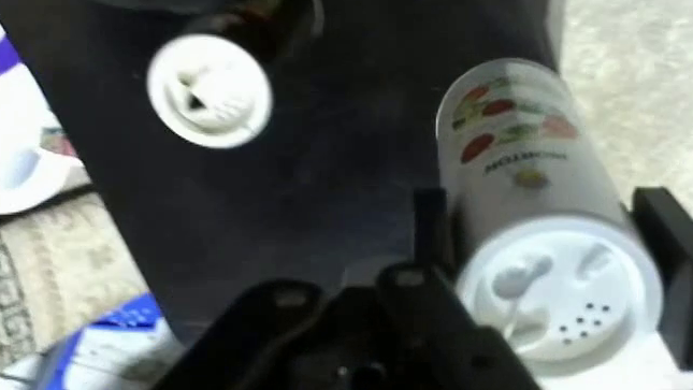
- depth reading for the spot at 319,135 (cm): 37.6
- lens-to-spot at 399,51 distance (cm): 34.6
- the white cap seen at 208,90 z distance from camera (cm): 26.8
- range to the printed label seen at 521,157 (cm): 16.2
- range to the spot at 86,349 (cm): 131.2
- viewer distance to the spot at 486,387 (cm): 9.3
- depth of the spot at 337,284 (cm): 42.1
